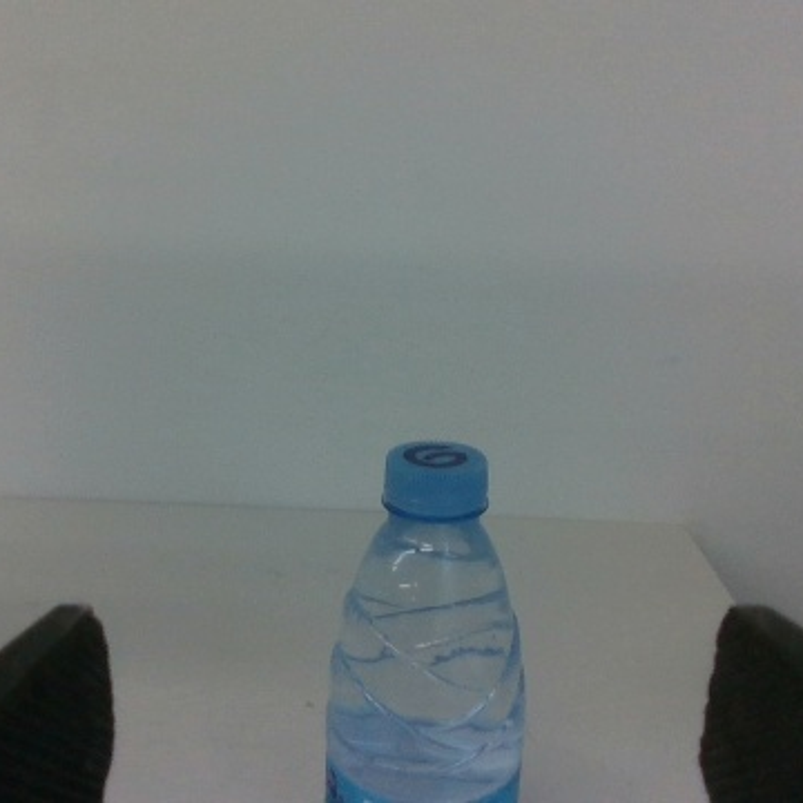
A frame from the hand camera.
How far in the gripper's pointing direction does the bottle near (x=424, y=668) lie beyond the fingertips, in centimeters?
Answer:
~15.4 centimeters
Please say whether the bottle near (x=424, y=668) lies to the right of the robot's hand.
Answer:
yes
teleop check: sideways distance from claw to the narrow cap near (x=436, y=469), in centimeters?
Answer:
right by 1.6 centimeters
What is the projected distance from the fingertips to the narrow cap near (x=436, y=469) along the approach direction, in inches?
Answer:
~6.9 inches
